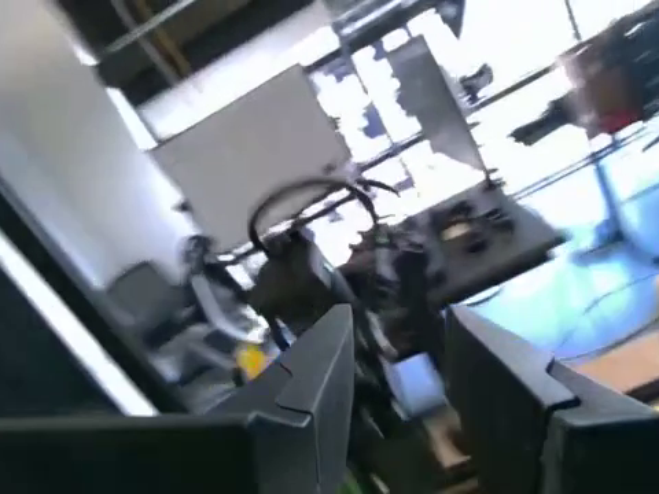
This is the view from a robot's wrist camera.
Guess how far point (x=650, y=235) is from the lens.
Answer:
Point (x=650, y=235) sits 231cm from the camera.
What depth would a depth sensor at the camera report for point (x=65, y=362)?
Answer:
The range from the camera to point (x=65, y=362) is 238cm.
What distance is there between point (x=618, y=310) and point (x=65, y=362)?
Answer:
From point (x=618, y=310) to point (x=65, y=362) it is 275cm.
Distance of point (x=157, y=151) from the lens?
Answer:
Point (x=157, y=151) lies at roughly 319cm from the camera.
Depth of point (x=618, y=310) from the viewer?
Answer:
The distance between the lens and point (x=618, y=310) is 197cm.
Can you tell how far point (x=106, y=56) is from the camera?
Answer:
The estimated depth of point (x=106, y=56) from the camera is 346cm.
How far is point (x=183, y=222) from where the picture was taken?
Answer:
The camera is separated from point (x=183, y=222) by 359cm.
